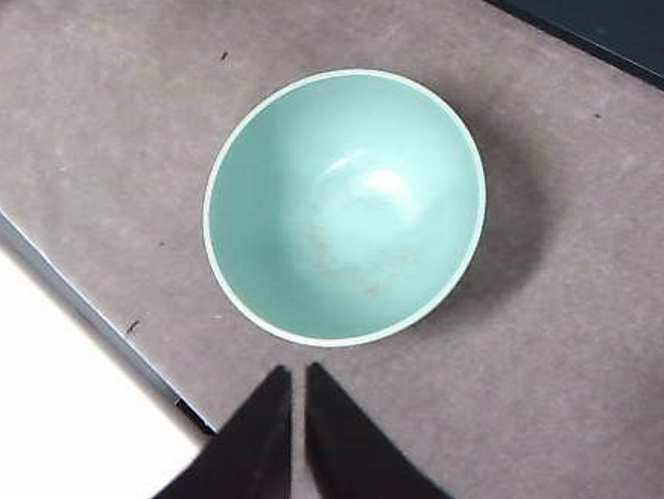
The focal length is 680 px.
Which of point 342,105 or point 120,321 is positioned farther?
point 120,321

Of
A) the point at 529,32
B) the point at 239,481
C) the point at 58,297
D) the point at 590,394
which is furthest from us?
the point at 58,297

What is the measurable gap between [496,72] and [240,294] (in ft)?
0.543

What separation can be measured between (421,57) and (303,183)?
90 mm

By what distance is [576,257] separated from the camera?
30.7 cm

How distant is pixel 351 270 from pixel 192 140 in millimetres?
120

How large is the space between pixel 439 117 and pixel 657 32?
108 mm

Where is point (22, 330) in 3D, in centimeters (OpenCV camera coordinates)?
(-17.0, 4.5, 37.0)

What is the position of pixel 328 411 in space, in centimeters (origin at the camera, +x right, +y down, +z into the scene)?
(0.0, 2.4, 10.2)

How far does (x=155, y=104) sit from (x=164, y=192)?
0.055m

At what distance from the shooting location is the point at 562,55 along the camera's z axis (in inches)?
13.00

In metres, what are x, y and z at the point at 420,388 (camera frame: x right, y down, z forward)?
(0.039, 0.062, 0.311)

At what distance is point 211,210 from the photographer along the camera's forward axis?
0.994 feet

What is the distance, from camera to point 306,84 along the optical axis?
0.302m

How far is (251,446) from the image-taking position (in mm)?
92

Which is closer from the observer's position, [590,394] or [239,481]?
[239,481]

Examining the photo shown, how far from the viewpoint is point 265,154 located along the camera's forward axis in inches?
12.55

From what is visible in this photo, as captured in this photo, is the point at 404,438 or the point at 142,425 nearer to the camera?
the point at 404,438

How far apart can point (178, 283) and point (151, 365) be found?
0.044 meters

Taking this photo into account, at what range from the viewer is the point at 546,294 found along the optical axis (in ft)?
1.005

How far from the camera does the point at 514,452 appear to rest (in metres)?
0.295

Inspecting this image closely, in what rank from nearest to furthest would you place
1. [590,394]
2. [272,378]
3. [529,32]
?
[272,378] → [590,394] → [529,32]

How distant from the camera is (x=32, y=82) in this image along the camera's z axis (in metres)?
0.413
